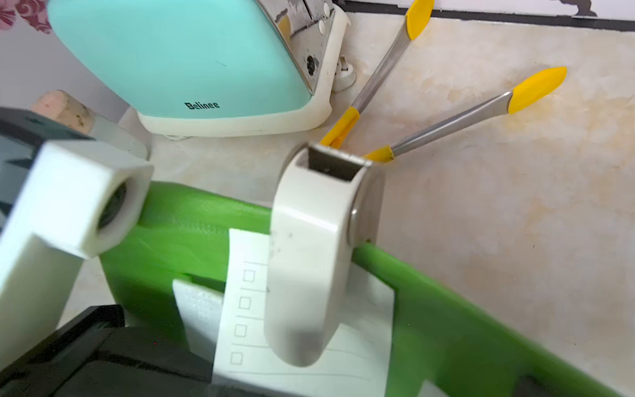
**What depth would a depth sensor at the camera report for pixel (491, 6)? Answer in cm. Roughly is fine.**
46 centimetres

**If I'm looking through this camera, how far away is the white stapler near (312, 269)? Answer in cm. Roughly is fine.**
11 centimetres

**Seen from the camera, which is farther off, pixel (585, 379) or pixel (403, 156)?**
Pixel (403, 156)

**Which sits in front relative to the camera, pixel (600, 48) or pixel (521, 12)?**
Pixel (600, 48)

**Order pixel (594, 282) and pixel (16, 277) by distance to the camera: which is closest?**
Pixel (16, 277)

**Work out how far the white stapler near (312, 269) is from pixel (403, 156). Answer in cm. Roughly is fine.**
31 centimetres

